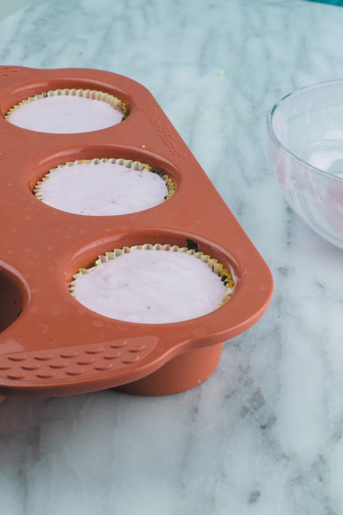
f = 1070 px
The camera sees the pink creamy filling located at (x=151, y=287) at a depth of 44.9 centimeters.
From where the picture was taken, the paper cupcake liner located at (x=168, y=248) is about 47.3 centimeters away.
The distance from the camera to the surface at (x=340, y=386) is 45.5 centimeters.
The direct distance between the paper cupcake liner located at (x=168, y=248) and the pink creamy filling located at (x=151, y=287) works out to 3.0 centimeters.
